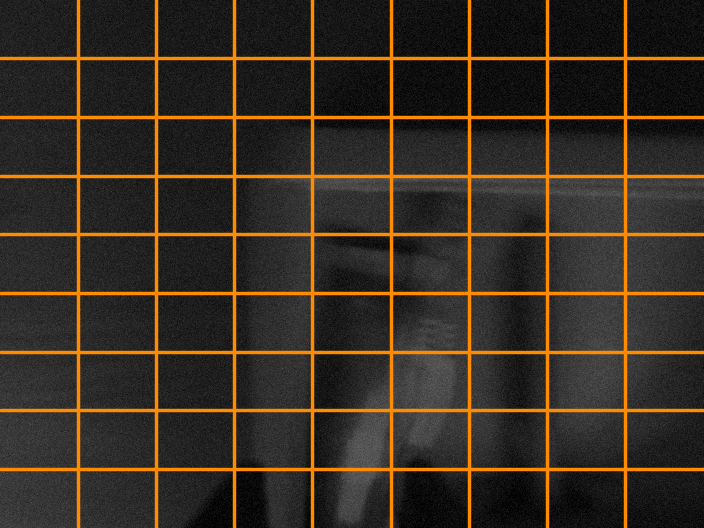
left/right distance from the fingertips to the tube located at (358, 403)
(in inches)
0.3 inches right.
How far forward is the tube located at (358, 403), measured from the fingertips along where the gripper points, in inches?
Approximately 4.2 inches.
